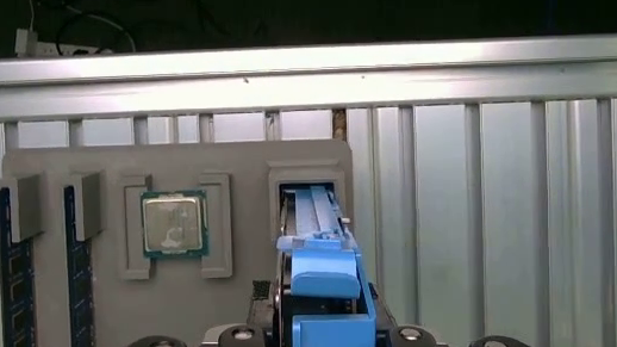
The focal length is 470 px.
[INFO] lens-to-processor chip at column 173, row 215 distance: 0.266 metres
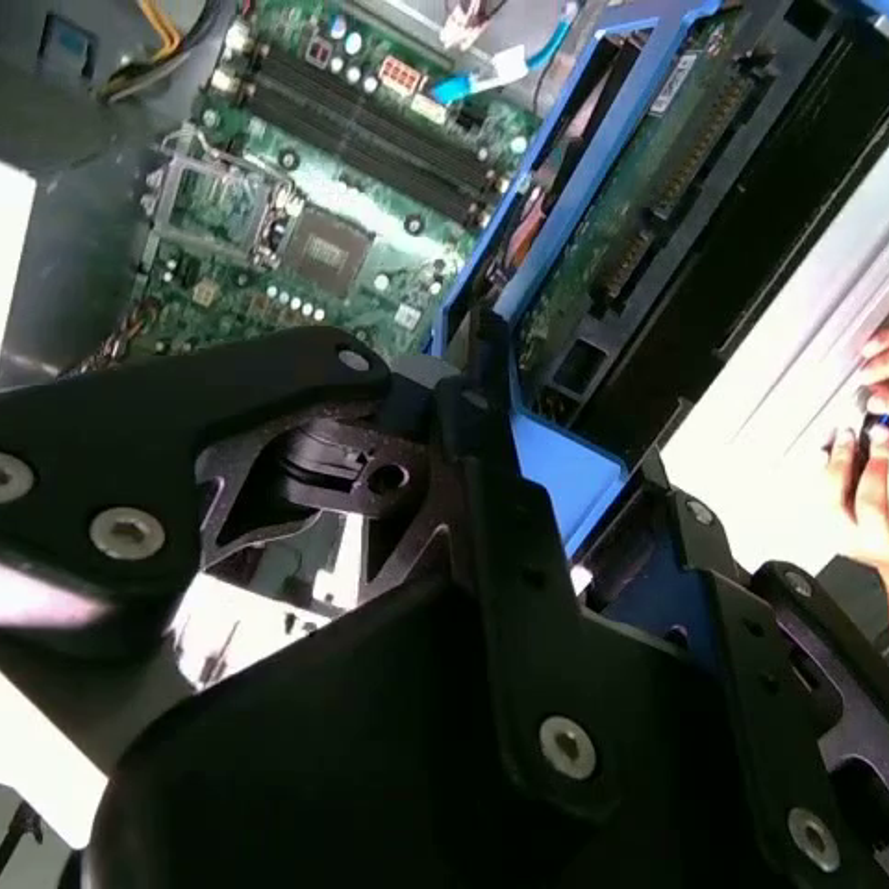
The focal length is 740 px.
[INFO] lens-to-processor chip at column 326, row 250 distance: 0.421 metres
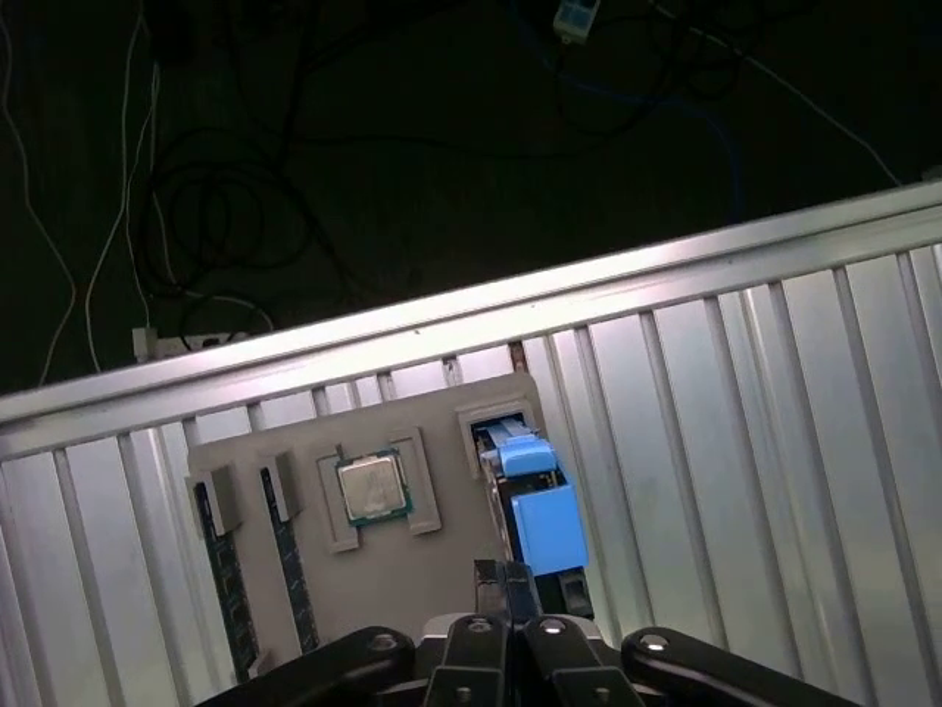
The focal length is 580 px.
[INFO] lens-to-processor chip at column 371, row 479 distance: 0.326 metres
